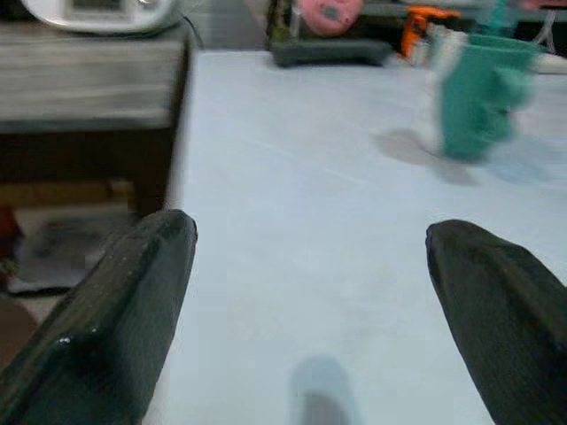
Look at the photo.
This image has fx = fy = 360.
<question>Does the spot at (58, 112) fall at a range of less than 160 millimetres from the camera?</question>
<answer>No</answer>
<question>What depth does the camera see the spot at (114, 284) at, in mm? Digits only.</question>
<answer>62</answer>
<question>what depth is the spot at (296, 392) at
Use mm. Digits only.</question>
<answer>141</answer>
<question>Tell me how far it is between the spot at (296, 392) and the spot at (169, 271). Use mm. Digits only.</question>
<answer>90</answer>
<question>Tell me if the spot at (169, 271) is beyond 45 millimetres from the camera.</question>
<answer>Yes</answer>
<question>i need the depth for the spot at (504, 131)
Use mm. Digits only.</question>
<answer>284</answer>
